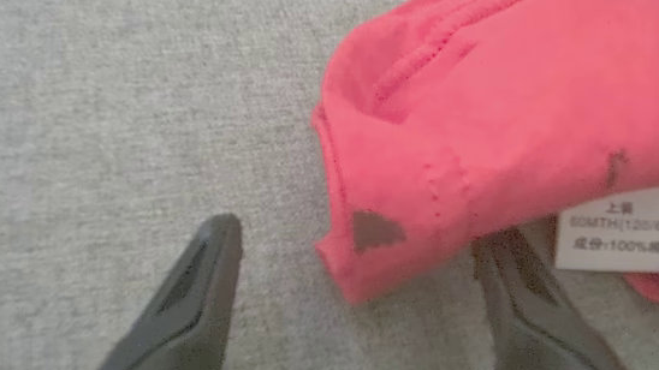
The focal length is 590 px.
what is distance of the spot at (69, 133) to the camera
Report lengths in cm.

I'd say 12.4 centimeters.

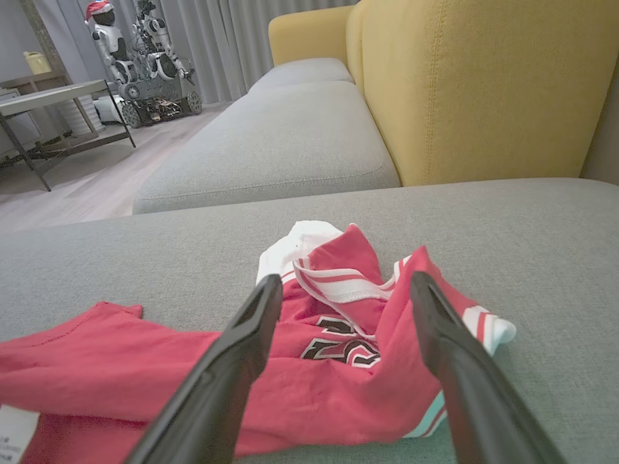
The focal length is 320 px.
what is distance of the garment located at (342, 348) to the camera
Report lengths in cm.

I'd say 18.8 centimeters.

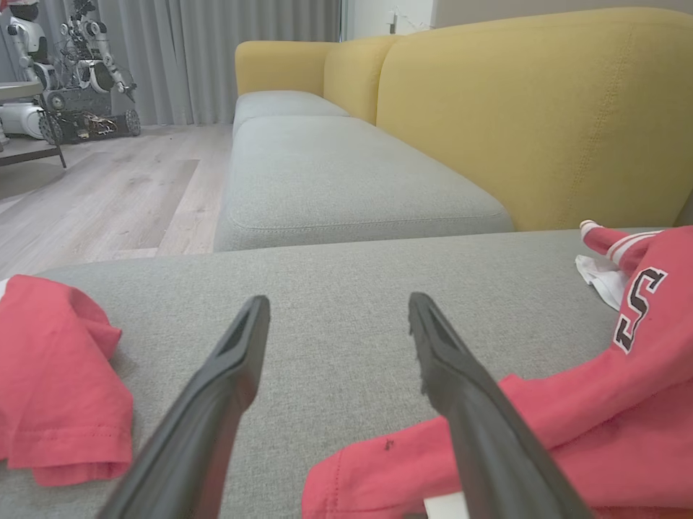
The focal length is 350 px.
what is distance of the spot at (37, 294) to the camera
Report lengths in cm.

I'd say 23.1 centimeters.

